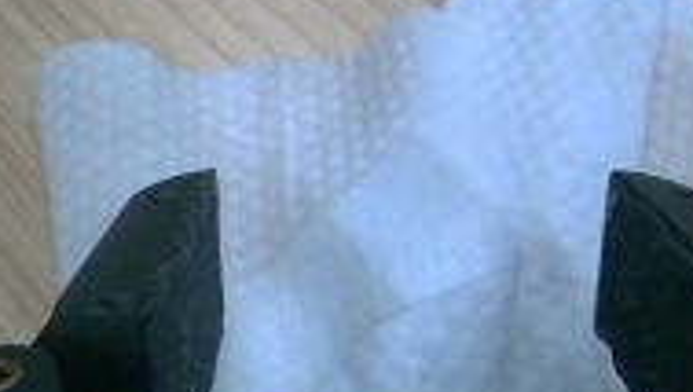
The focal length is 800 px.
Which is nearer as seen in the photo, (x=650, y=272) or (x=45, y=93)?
(x=650, y=272)

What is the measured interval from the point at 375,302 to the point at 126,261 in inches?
1.84

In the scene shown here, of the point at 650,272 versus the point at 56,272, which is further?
the point at 56,272

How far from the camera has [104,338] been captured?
6.6 centimetres

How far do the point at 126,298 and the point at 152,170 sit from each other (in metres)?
0.066

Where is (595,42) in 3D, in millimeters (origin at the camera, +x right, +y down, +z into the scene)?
(43, -26, 136)

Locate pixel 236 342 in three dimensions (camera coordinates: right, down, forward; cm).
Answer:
(-1.6, 2.1, 11.4)

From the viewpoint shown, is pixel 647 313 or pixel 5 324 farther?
pixel 5 324

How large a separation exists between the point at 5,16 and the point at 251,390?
0.288 feet

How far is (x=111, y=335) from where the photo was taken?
0.066 metres

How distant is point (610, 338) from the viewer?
94 mm

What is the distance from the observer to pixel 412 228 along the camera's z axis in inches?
4.68

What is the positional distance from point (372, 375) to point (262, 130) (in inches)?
1.88

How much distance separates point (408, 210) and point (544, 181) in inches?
0.91

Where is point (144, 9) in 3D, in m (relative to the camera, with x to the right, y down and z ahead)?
(-0.037, -0.035, 0.147)

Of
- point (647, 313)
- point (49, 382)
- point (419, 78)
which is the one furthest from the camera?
point (419, 78)

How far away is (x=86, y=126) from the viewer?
5.38 inches

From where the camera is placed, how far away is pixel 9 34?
146mm

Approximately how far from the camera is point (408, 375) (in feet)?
0.353

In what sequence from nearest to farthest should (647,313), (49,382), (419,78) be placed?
(49,382)
(647,313)
(419,78)

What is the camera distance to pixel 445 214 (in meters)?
0.120

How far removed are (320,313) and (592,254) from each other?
1.67 inches

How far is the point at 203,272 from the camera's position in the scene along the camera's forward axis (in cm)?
8.9
